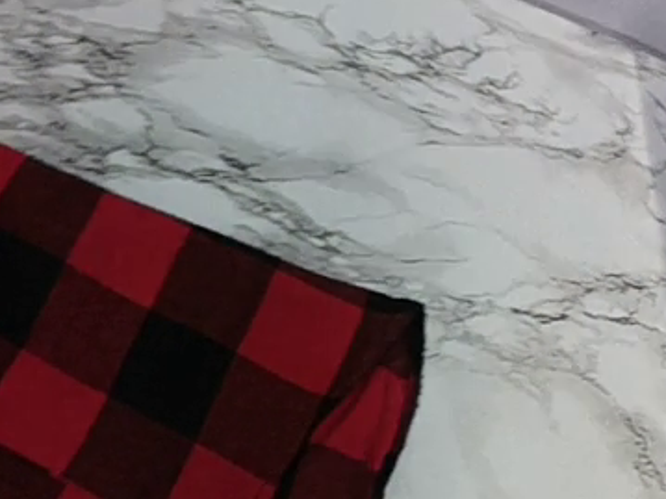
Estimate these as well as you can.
What's the distance from my viewpoint to the point at [598, 490]?
25.5 cm

Along the viewing direction, how far away is the point at [644, 54]?
40.3 cm

Need depth of the point at [336, 62] from the camera.
33.4 cm

Am I right that the point at [648, 93] is closer to the camera than the point at [338, 360], or not?
no

